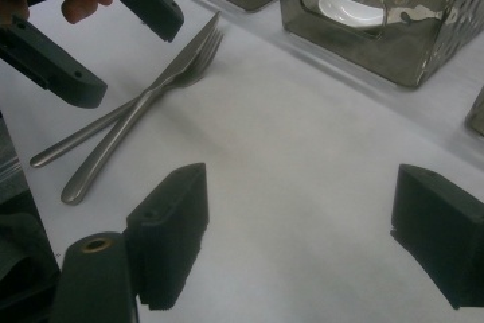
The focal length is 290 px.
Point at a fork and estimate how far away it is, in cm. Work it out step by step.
Location: (184, 70)
Edges: (61, 196), (221, 33)
Apparent span = sqrt((221 - 61)^2 + (196 - 33)^2) = 228 px
Physical span ≈ 20.3 cm
Depth = focal length * physical span / apparent span = 290 * 20.3 / 228 = 25.8 cm
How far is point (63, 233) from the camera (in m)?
0.194
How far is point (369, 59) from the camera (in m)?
0.233
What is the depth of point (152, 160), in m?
0.219
